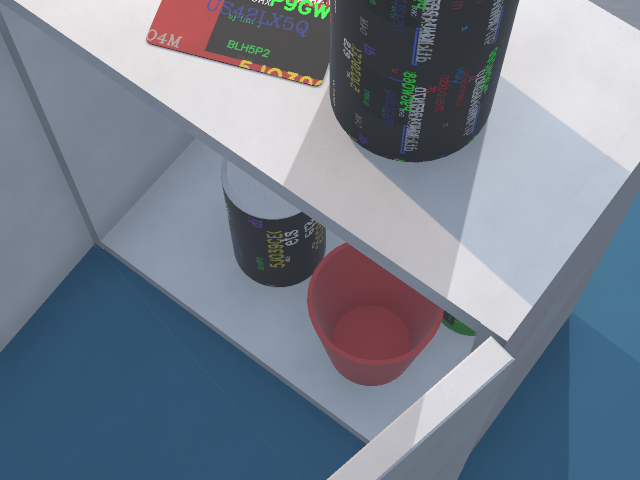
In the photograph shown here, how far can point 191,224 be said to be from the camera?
0.841 meters

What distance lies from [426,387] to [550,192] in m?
0.306

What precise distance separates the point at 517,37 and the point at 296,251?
10.48 inches

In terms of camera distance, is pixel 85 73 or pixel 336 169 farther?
pixel 85 73

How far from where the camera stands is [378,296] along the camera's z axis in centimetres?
79.9

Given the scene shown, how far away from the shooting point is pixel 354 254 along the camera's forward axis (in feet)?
2.463

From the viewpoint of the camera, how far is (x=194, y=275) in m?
0.825

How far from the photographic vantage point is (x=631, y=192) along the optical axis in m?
0.597

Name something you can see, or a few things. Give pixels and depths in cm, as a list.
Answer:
- cup (368, 317): 80.7 cm

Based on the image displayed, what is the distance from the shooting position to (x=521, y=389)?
0.804m

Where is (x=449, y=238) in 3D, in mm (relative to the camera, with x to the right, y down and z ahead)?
(56, -1, 503)

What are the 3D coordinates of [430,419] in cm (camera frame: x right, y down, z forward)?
(4.5, 7.3, 47.0)

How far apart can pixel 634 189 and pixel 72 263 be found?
1.355 feet

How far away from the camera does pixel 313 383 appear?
0.792 m

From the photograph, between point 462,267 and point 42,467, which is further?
point 42,467

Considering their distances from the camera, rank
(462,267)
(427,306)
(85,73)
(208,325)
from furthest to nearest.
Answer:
1. (208,325)
2. (427,306)
3. (85,73)
4. (462,267)

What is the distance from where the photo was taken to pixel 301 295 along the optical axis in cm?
81.9

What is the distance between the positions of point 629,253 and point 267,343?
0.272m
